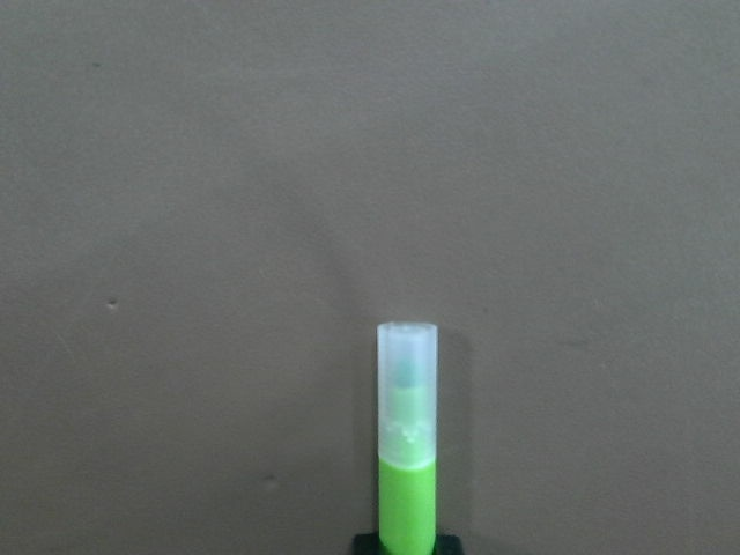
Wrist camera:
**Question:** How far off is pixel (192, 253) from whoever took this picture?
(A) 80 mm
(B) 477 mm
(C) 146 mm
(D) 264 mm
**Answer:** C

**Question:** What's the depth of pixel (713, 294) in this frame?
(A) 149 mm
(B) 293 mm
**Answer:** A

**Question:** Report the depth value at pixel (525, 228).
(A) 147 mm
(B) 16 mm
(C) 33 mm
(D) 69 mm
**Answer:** A

